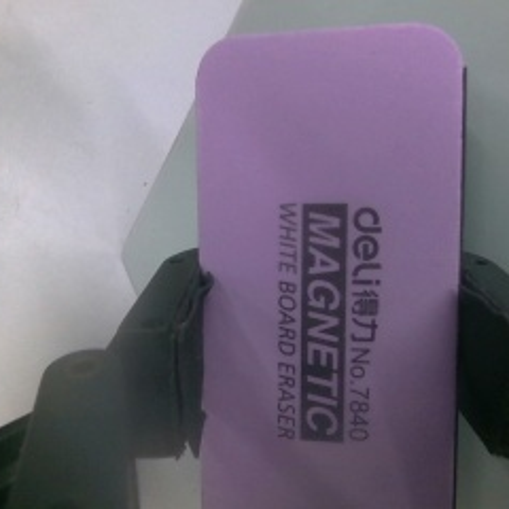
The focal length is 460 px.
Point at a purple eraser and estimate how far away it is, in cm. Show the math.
Location: (329, 107)
Edges: (204, 267), (457, 267)
Span in the image = 457 − 204 = 253 px
Real span ≈ 4.7 cm
Depth = focal length × real span ÷ span in the image = 460 × 4.7 ÷ 253 = 8.5 cm
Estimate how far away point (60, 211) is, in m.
0.24
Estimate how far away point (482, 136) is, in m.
0.11
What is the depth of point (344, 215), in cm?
8.5
